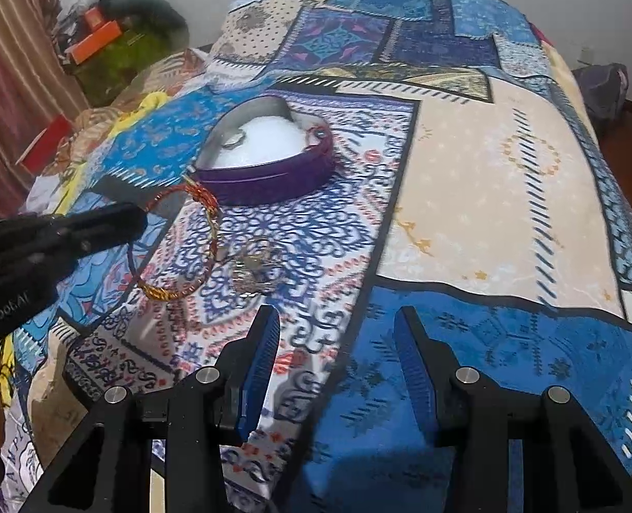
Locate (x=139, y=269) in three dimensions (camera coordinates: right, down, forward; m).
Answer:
(-0.139, 0.012, 0.223)

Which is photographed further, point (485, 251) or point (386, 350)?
point (485, 251)

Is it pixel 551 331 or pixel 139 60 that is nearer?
pixel 551 331

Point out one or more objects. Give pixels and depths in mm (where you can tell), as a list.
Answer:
- box (267,181): 207 mm
- bracelet (212,235)

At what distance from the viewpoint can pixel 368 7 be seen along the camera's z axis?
1.876ft

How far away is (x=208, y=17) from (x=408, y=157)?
174.1cm

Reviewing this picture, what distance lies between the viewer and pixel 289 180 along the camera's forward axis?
0.21 meters

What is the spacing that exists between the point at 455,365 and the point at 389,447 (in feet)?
0.16

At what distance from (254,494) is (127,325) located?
143 mm

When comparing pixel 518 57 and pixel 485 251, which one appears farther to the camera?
pixel 518 57

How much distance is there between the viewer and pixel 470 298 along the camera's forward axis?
0.499ft

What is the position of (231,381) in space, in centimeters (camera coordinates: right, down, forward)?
(-2.3, 3.3, 7.7)

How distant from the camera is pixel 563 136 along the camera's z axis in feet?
0.72

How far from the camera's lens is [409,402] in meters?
0.12

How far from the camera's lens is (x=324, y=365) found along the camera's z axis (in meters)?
0.14

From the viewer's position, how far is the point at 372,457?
10.1 centimetres

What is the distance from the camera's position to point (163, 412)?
6.7cm

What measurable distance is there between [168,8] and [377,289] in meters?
1.85
